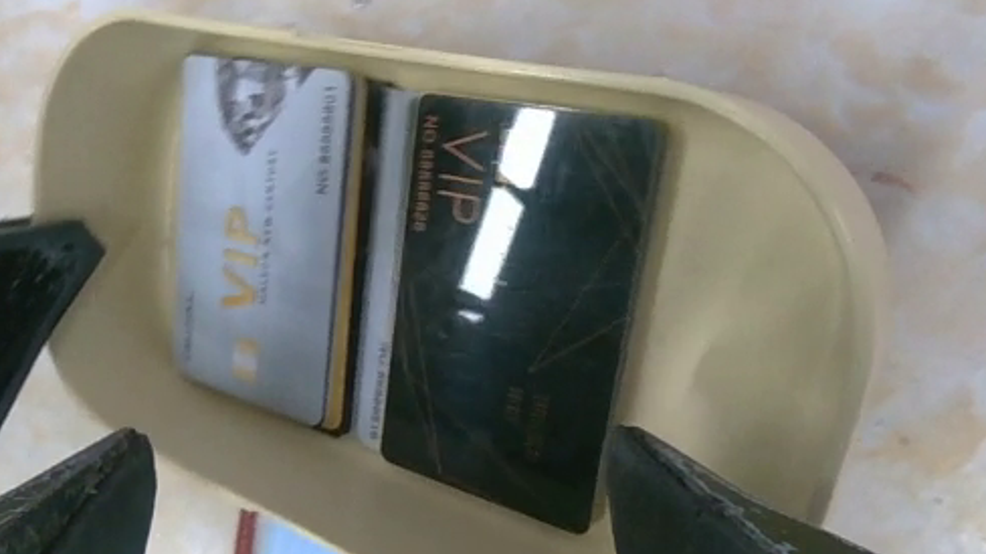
Input: Which way along the image's horizontal axis does the tan dish at 756,338 need to go to meet the dark card at 536,176? Select left or right.
[A] right
[B] left
Output: B
Input: Determine whether the dark card at 536,176 is down or up from the tan dish at 756,338 in the image.
[A] up
[B] down
Output: A
Input: which direction does the silver credit card at 267,207 need to be dragged to reach the tan dish at 756,338, right or left?
[A] right
[B] left
Output: A
Input: To be placed on the silver credit card at 267,207, does the tan dish at 756,338 have to go down or up in the frame?
[A] down
[B] up
Output: B
